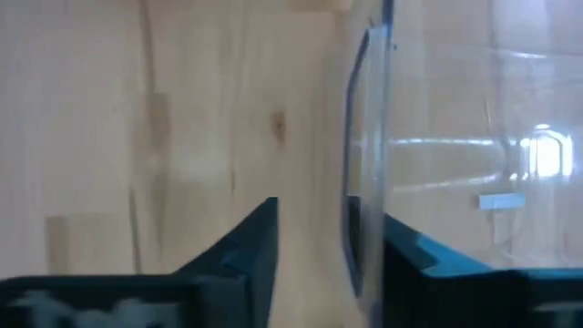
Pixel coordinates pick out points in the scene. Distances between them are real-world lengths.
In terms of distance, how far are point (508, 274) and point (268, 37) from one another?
16.5 cm

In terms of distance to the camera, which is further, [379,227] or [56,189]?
[56,189]

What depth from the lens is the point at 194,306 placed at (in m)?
0.034

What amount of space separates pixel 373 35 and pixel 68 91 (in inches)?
6.93

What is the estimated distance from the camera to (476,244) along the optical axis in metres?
0.187

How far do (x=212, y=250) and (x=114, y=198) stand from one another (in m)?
0.126

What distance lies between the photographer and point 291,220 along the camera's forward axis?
0.571 feet

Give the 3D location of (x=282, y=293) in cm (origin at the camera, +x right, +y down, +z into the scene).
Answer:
(-0.5, 7.6, 17.4)

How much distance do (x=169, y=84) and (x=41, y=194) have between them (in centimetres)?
9.1

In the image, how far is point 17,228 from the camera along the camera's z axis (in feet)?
0.513

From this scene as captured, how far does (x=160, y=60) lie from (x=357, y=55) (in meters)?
0.113

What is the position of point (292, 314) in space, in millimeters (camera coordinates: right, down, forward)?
(1, 89, 175)

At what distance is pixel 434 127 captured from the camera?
18.3cm

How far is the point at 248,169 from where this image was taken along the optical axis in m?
0.171

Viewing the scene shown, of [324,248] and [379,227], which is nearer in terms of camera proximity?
[379,227]

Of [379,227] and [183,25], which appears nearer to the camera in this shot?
[379,227]

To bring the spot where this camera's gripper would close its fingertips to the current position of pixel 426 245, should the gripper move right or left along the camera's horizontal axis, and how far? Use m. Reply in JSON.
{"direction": "right", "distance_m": 0.022}

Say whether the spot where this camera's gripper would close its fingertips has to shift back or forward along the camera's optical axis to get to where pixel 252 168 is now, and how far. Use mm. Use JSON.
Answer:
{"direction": "forward", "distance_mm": 62}

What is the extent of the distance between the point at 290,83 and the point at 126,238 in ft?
0.418

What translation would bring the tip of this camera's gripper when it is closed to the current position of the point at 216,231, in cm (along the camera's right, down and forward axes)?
(-5.3, 2.0, 6.0)

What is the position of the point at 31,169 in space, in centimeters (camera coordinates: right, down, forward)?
(-13.9, 0.3, 15.7)

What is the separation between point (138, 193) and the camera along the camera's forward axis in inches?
6.45

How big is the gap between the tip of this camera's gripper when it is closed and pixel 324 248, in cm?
7.5

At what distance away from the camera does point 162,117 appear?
0.542ft

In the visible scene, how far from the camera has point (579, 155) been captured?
197mm
